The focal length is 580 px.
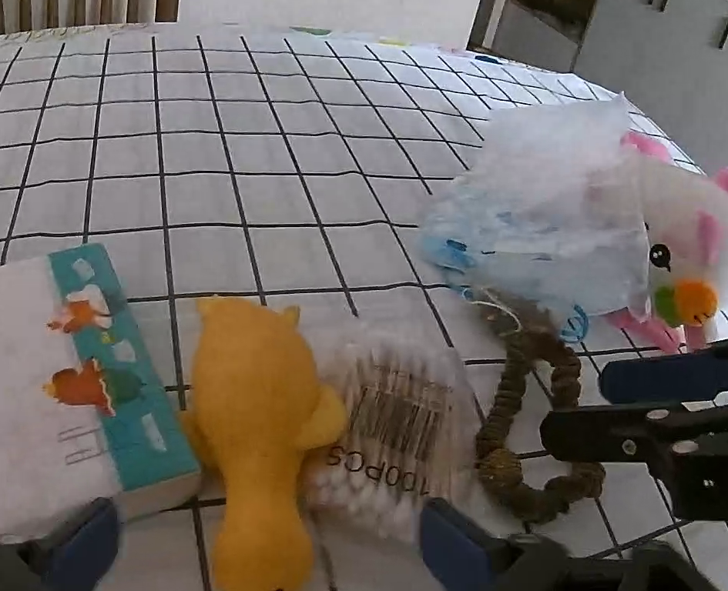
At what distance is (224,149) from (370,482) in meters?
0.230

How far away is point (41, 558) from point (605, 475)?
213mm

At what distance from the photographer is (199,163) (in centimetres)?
31.0

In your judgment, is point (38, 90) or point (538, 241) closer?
point (538, 241)

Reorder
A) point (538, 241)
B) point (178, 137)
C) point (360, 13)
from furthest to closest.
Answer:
point (360, 13), point (178, 137), point (538, 241)

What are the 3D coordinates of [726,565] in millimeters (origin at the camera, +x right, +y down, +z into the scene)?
(170, 111, 201)

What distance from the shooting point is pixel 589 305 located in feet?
0.880

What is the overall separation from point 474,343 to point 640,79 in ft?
8.043

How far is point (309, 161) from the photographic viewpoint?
0.336 m

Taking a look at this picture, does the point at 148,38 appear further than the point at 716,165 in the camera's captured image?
No

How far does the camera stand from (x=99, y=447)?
15.2cm

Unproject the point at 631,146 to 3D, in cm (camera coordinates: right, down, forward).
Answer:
(16.3, -9.2, 31.3)

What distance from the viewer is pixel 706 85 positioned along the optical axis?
6.133 ft

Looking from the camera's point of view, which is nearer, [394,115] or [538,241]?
[538,241]

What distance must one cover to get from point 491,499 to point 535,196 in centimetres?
18.1

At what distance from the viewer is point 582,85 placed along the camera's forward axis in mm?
616

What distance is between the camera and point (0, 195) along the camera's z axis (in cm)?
25.8

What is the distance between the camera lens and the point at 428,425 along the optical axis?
191 millimetres

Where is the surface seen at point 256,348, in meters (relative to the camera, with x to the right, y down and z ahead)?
(-0.034, 0.017, 0.181)

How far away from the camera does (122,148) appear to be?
0.309m

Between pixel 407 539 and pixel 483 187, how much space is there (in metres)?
0.221

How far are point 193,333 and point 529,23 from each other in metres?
3.070

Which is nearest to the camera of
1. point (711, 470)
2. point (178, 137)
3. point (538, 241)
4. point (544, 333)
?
point (711, 470)
